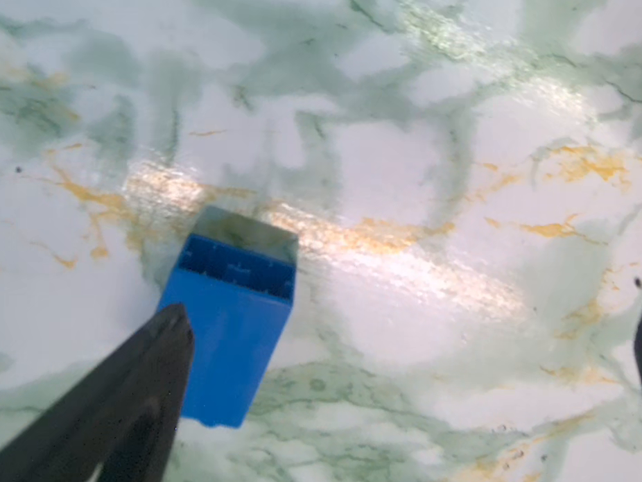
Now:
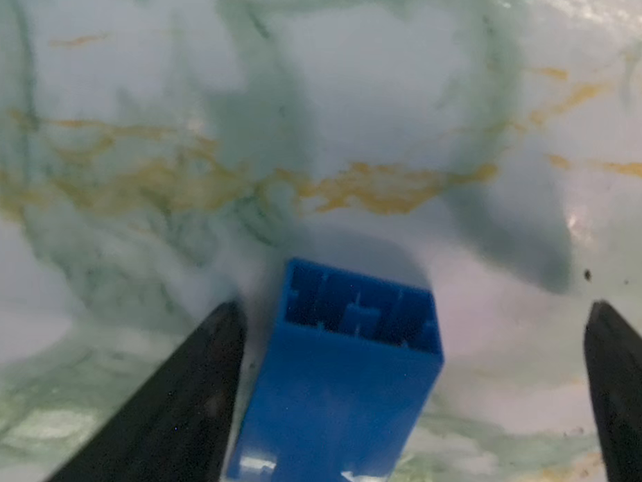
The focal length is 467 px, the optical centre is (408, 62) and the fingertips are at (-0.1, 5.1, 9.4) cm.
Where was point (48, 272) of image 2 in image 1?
[148, 289]
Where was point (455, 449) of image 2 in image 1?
[413, 442]
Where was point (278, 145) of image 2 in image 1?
[318, 204]
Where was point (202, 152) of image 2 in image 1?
[269, 207]
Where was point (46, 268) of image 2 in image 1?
[148, 285]
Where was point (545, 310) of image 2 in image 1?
[481, 328]
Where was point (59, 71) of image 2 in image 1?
[191, 151]
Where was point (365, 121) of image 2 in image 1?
[375, 191]
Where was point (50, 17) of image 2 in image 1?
[194, 118]
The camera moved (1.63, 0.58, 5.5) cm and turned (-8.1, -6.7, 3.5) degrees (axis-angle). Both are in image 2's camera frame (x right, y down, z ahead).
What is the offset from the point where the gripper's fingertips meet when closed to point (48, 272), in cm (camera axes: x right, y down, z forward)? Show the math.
Same point in image 1: (148, 289)
Lens distortion: small
Without the rotation = (148, 289) rotated by (8.1, 6.7, -3.5) degrees = (238, 215)
Shift in x = 238 - 48 = 190 px
Pixels from centre = 238 - 408 = -170 px
Depth = (focal length × move right - pixels from centre × move ahead) / shift = (467 × 1.63 - (-170) × 5.5) / 190 = (761.21 - (-935)) / 190 = 1696.21 / 190 = 8.9 cm
Right of the camera ≈ -7.0 cm
Down from the camera ≈ 3.8 cm
Offset = (right, down, depth) - fingertips = (-7.0, 3.8, 8.9) - (-0.1, 5.1, 9.4) = (-6.9, -1.3, -0.5) cm
Would closing now pinch that exact spot? no
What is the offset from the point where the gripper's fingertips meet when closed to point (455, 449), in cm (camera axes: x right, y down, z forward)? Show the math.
Same point in image 1: (413, 442)
Lens distortion: small
Without the rotation = (413, 442) rotated by (8.1, 6.7, -3.5) degrees = (484, 344)
Shift in y = 344 - 449 = -105 px
Pixels from centre = 344 - 62 = 282 px
Depth = (focal length × move down - pixels from centre × move ahead) / shift = (467 × 0.58 - 282 × 5.5) / (-105) = (270.86 - 1551) / (-105) = -1280.14 / (-105) = 12.2 cm
Right of the camera ≈ 1.2 cm
Down from the camera ≈ 9.5 cm
Offset = (right, down, depth) - fingertips = (1.2, 9.5, 12.2) - (-0.1, 5.1, 9.4) = (1.3, 4.4, 2.8) cm
Would closing now pinch that exact spot? no
